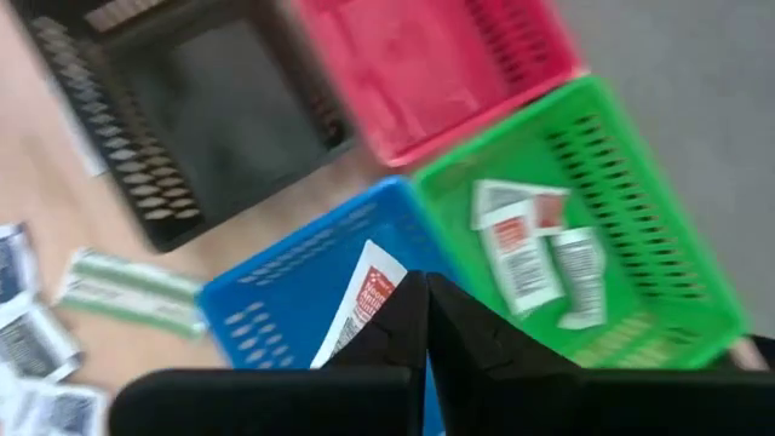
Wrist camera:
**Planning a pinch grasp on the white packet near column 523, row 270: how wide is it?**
about 0.034 metres

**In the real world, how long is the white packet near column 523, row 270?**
about 0.063 metres

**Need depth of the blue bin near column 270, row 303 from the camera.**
about 0.230 metres

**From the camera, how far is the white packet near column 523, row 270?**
about 0.234 metres

